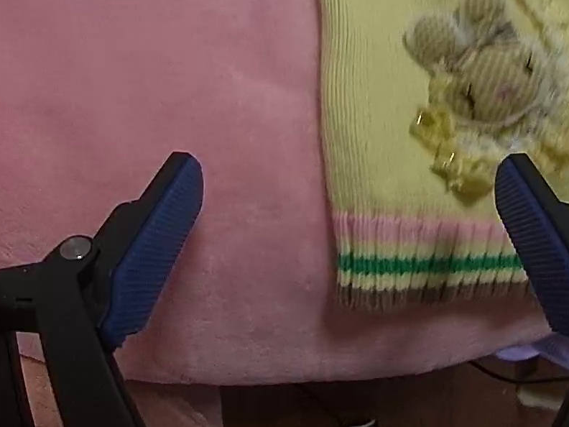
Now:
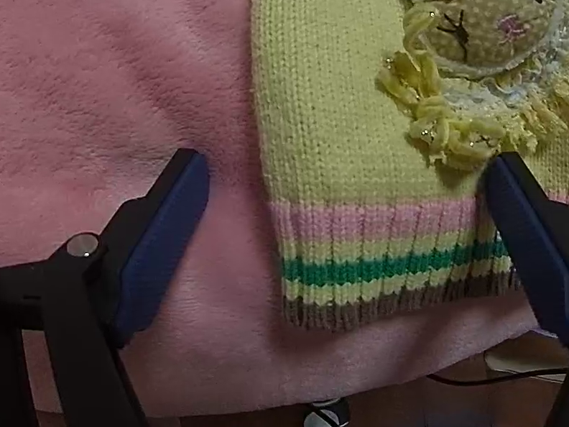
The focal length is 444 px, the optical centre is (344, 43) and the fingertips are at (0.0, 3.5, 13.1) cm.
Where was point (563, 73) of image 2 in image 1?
[551, 127]
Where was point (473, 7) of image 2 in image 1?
[478, 81]
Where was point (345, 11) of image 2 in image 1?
[388, 79]
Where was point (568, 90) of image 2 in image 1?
[555, 141]
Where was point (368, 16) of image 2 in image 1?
[404, 83]
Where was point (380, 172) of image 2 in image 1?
[412, 192]
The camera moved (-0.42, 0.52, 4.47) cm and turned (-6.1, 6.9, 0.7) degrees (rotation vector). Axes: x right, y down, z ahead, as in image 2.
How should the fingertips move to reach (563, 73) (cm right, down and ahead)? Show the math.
Same point in image 1: (551, 127)
Lens distortion: large, but it mostly cancels out here
Corrected for the turn = (551, 127) rotated by (6.1, -6.9, -0.7) degrees = (487, 74)
Shift in x = 487 − 563 = -76 px
Pixels from centre = 487 − 344 = 143 px
Depth = (focal length × move right − pixels from centre × move ahead) / shift = (444 × (-0.42) − 143 × 4.47) / (-76) = (-186.48 − 639.21) / (-76) = -825.69 / (-76) = 10.9 cm
Right of the camera ≈ 5.9 cm
Down from the camera ≈ 0.8 cm
From the fingertips = (right, down, depth) − fingertips = (5.9, 0.8, 10.9) − (0.0, 3.5, 13.1) = (5.9, -2.7, -2.2) cm
Between the fingers? no
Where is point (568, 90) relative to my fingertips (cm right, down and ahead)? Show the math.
Same point in image 1: (555, 141)
Lens distortion: large, but it mostly cancels out here
Corrected for the turn = (555, 141) rotated by (6.1, -6.9, -0.7) degrees = (491, 87)
Shift in x = 491 − 568 = -77 px
Pixels from centre = 491 − 344 = 147 px
Depth = (focal length × move right − pixels from centre × move ahead) / shift = (444 × (-0.42) − 147 × 4.47) / (-77) = (-186.48 − 657.09) / (-77) = -843.57 / (-77) = 11.0 cm
Right of the camera ≈ 6.2 cm
Down from the camera ≈ 1.3 cm
From the fingertips = (right, down, depth) − fingertips = (6.2, 1.3, 11.0) − (0.0, 3.5, 13.1) = (6.2, -2.2, -2.1) cm
Between the fingers? no
